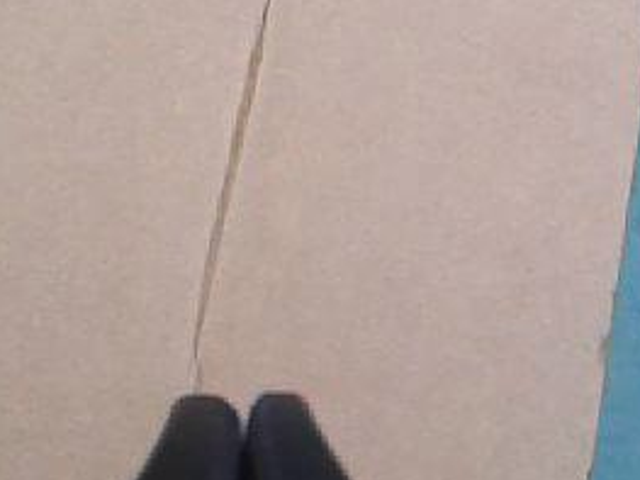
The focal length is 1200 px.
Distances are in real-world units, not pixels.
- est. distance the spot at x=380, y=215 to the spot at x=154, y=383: 7.2 centimeters.
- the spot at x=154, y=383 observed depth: 30.5 centimeters.
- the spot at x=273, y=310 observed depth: 30.9 centimeters.
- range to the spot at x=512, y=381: 30.7 centimeters.
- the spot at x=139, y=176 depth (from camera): 31.5 centimeters.
